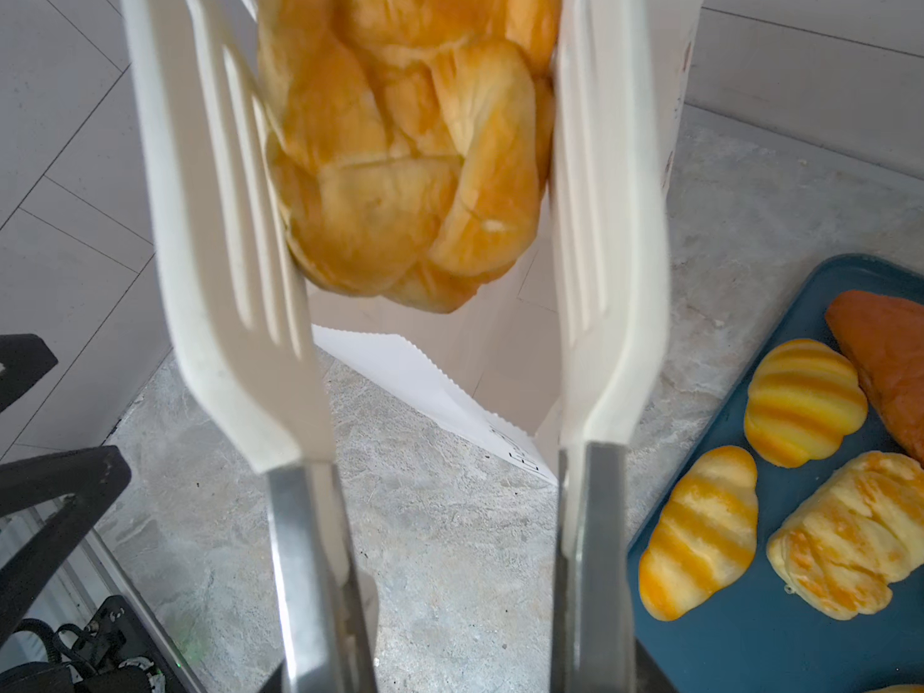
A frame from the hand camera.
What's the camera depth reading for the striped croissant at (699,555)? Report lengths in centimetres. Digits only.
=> 29.9
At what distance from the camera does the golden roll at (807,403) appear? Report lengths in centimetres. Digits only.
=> 29.7
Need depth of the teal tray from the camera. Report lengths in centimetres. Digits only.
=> 30.3
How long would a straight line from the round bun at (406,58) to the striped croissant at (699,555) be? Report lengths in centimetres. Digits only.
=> 33.4
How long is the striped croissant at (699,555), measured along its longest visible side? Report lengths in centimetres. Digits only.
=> 12.9
